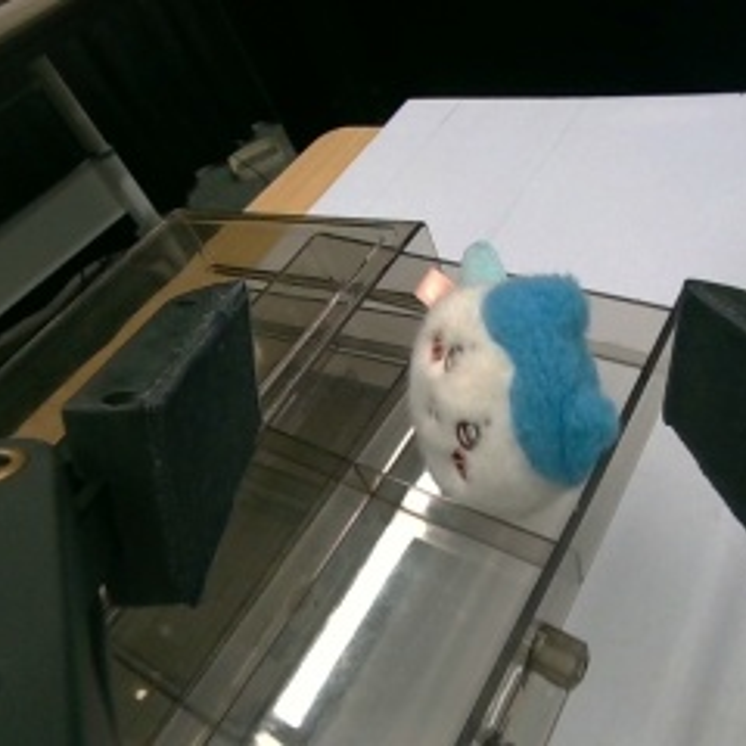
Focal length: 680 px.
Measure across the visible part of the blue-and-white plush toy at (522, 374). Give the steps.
True size ≈ 5.1 cm
Edge pixels: (407, 403), (591, 357)
Apparent size = √((591 − 407)² + (403 − 357)²) = 190 px
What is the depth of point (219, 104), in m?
1.830
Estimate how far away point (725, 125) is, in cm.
39.3
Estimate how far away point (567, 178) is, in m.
0.401
